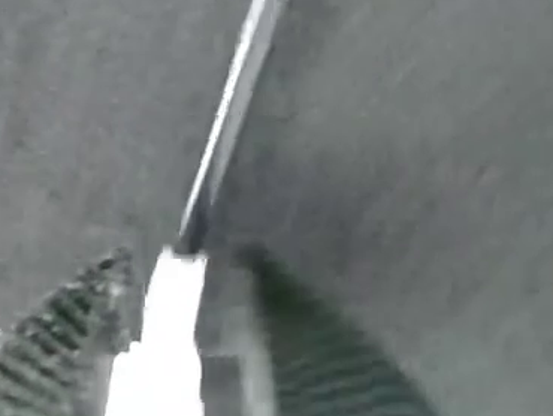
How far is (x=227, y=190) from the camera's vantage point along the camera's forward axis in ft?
0.46

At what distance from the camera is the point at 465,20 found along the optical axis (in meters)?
0.13

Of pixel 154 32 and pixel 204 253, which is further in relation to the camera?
pixel 204 253

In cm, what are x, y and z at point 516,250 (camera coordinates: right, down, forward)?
(5.0, 0.9, 15.2)

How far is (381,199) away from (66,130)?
6.6 centimetres

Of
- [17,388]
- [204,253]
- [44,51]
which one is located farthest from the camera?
[204,253]

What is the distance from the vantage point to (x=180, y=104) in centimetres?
13.0

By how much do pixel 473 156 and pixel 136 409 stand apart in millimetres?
82

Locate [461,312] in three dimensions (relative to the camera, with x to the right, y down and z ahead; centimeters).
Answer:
(4.1, 2.3, 15.9)

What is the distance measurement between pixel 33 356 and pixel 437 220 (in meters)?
0.09

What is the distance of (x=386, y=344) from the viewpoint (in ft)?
0.53

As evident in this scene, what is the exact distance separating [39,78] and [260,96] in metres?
0.04

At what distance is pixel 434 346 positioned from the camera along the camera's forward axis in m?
0.16

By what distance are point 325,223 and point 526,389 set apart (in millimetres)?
68

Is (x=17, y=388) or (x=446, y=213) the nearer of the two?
(x=17, y=388)

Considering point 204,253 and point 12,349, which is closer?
point 12,349

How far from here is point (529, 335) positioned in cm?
16.4

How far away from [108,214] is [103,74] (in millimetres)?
31

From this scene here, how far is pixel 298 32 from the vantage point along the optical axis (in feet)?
0.41

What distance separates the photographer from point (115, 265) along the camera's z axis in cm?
11.8

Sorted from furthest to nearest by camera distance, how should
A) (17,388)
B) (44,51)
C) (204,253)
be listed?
(204,253) → (44,51) → (17,388)

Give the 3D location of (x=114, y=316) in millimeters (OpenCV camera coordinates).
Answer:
(-26, 18, 108)

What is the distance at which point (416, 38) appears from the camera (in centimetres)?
12.8
